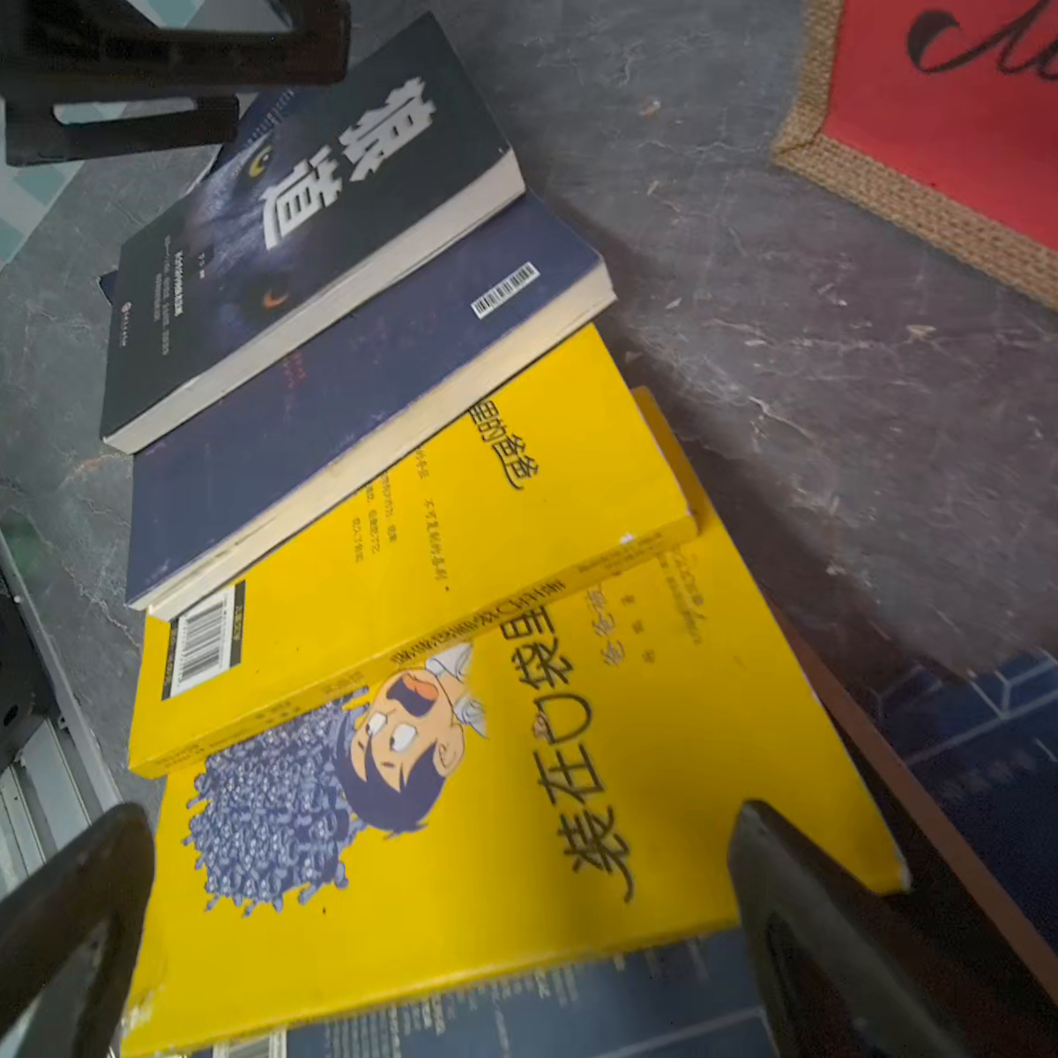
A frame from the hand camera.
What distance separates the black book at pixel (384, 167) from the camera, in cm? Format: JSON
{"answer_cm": 25.6}
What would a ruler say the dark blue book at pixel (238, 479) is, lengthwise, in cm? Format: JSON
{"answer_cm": 20.9}
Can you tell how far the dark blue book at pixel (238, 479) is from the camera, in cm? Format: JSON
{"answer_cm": 23.5}
